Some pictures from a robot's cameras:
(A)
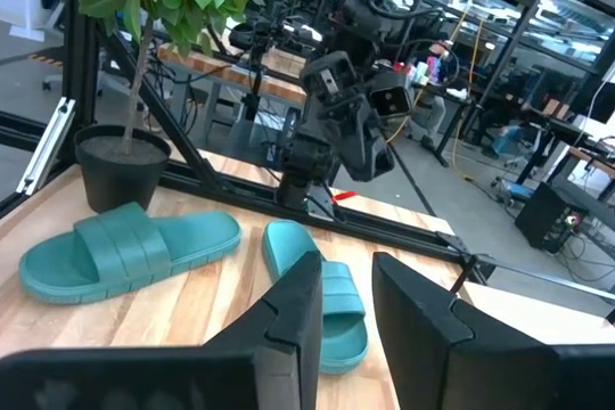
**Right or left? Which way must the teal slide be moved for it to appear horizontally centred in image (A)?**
right

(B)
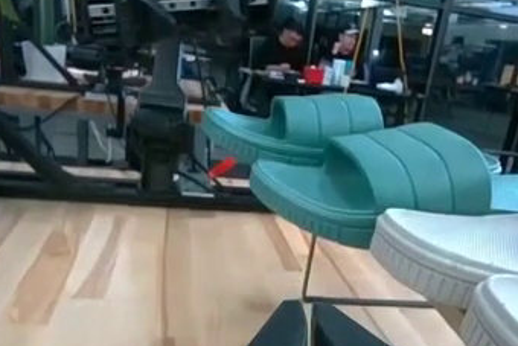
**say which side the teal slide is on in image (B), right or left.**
right

